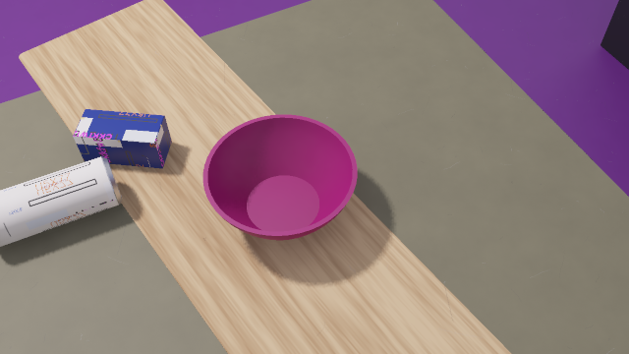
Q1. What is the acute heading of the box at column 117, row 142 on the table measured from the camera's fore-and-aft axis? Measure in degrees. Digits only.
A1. 82

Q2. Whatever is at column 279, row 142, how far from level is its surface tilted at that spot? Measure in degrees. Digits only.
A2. 59

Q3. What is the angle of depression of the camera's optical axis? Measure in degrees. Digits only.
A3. 52

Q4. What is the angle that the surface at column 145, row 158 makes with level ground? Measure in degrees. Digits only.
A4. 90

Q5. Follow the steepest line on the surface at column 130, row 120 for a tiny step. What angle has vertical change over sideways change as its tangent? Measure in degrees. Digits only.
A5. 0

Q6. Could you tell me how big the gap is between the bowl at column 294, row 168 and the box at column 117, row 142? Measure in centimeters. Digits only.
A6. 7.0

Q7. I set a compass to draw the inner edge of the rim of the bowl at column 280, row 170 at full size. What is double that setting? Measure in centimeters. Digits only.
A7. 14.3

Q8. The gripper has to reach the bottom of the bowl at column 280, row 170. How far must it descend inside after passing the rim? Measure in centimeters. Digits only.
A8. 5.6

